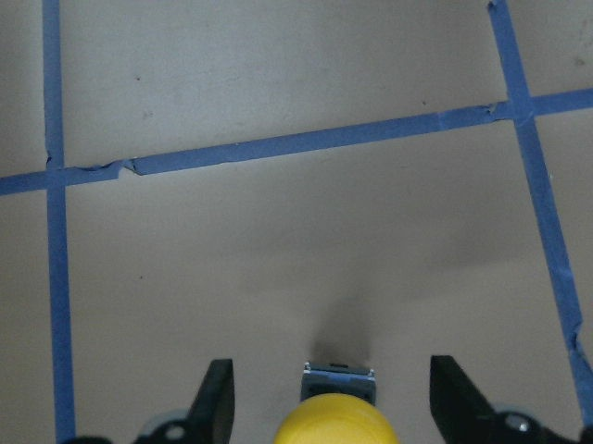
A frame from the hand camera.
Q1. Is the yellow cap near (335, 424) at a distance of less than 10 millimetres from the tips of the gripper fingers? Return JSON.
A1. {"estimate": false}

